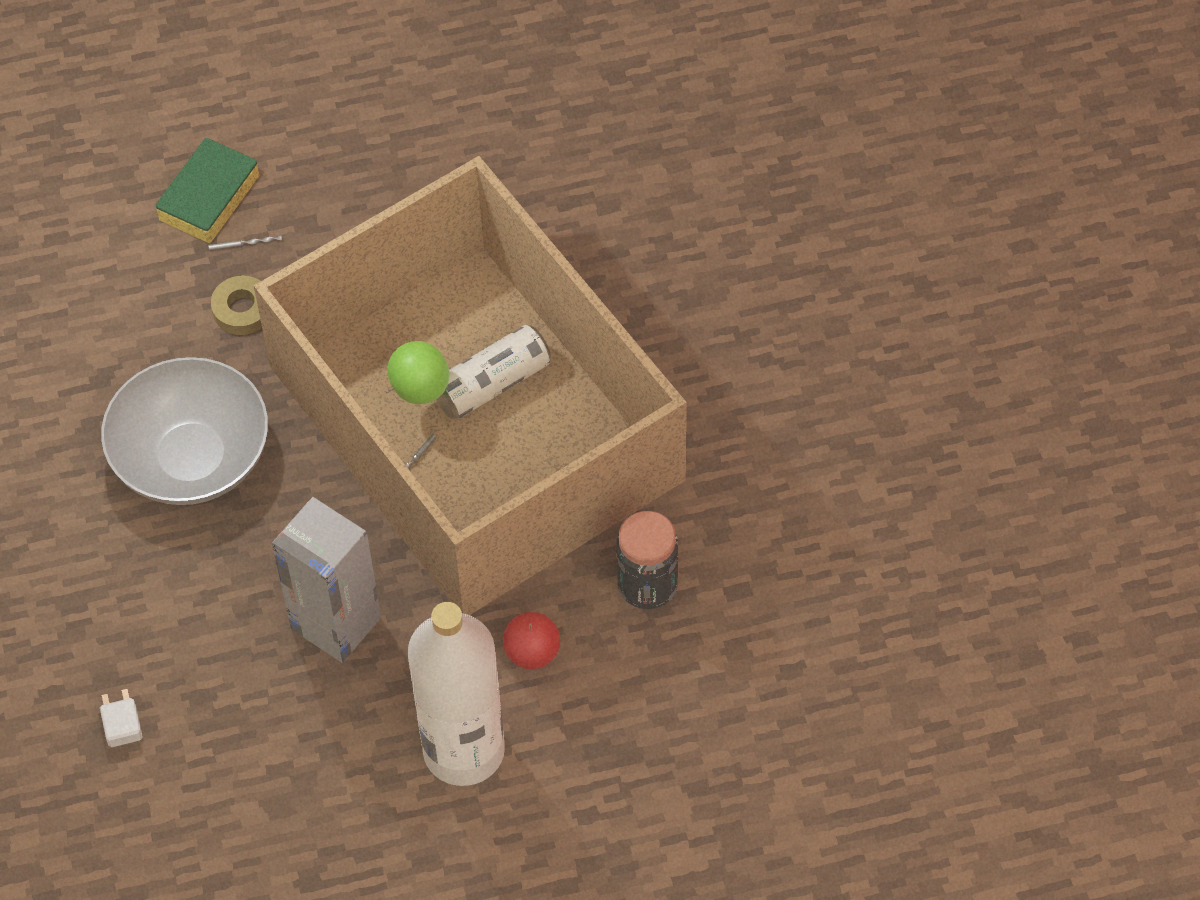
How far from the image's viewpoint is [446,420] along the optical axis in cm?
360.6

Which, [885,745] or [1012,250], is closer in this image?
[885,745]

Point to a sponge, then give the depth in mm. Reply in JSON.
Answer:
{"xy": [207, 190], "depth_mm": 3737}

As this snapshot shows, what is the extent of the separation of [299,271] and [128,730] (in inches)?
21.27

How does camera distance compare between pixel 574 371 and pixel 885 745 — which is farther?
pixel 574 371

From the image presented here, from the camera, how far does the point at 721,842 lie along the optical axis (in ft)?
10.969

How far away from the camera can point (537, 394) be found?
362.1 cm

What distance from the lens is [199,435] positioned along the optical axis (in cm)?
360.0

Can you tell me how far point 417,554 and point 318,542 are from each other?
0.734 feet

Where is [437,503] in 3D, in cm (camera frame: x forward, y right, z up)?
(355.2, -18.2, -6.0)

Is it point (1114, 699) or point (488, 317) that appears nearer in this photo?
point (1114, 699)

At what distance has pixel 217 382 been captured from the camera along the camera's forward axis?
360.3 centimetres

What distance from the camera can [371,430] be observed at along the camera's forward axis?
3.407 m

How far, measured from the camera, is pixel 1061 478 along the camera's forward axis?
3558 millimetres

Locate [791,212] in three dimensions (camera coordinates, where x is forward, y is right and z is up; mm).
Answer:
(3745, 226, 280)

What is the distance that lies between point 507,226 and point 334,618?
52.1cm

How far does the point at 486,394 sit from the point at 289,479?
0.792 ft

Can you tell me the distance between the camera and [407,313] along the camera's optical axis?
3.679 metres
